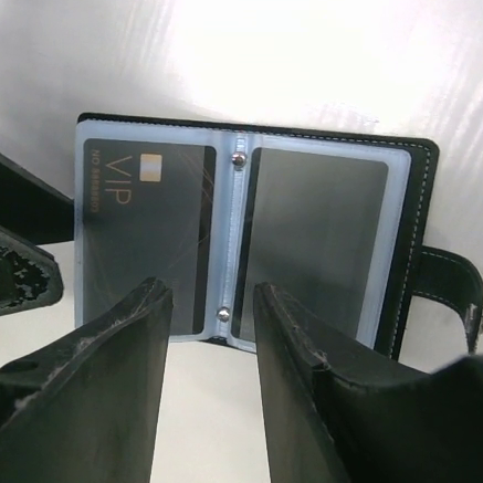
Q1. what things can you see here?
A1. an open card holder with cards in it, and gripper fingers

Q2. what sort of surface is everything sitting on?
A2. it's a smooth, shiny, silvery-white surface that looks like metal.

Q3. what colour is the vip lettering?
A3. gold or tan

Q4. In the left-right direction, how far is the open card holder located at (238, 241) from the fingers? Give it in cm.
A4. 1.1cm right.

